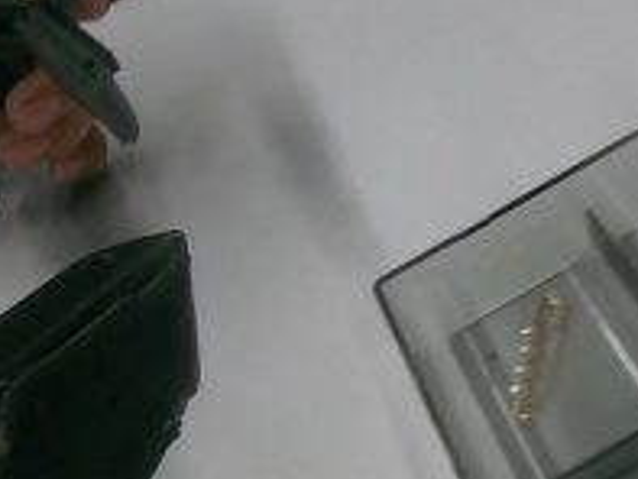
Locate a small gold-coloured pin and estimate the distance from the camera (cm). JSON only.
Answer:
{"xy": [532, 354], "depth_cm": 20.0}

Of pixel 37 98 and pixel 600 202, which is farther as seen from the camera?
pixel 37 98

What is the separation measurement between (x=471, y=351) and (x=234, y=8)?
0.222m

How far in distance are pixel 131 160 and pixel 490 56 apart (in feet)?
0.536

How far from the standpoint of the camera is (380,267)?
0.241 meters

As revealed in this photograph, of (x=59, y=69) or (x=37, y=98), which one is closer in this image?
(x=59, y=69)

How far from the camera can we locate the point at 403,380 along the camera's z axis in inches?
8.56

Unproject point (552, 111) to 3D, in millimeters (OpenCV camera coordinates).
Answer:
(83, -46, 239)

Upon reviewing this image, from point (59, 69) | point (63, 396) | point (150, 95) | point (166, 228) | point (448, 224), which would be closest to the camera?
point (63, 396)

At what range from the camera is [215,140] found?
1.018ft

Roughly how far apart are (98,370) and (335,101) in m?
0.230

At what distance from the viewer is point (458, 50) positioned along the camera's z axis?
0.274 meters

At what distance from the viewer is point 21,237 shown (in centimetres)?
33.5

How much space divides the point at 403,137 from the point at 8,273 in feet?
0.584

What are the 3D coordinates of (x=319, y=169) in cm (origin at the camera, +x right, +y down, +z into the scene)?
(0.1, -2.7, 27.6)

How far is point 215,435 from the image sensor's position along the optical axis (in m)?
0.239

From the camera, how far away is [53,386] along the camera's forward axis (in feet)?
0.220

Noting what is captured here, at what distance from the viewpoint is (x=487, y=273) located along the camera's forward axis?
0.215 meters
